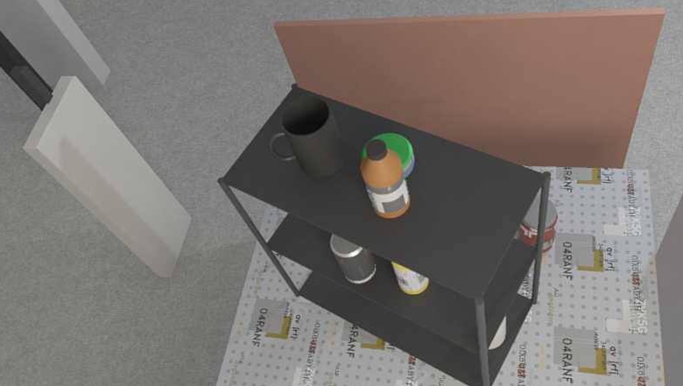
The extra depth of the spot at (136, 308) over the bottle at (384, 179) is 5.6 ft.
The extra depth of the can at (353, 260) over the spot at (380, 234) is 0.5 ft.
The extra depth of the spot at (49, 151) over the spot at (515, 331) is 1.9 ft.
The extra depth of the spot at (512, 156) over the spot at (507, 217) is 3.5 ft.
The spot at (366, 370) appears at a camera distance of 4.6 ft.
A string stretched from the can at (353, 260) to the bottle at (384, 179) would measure 0.9 ft.
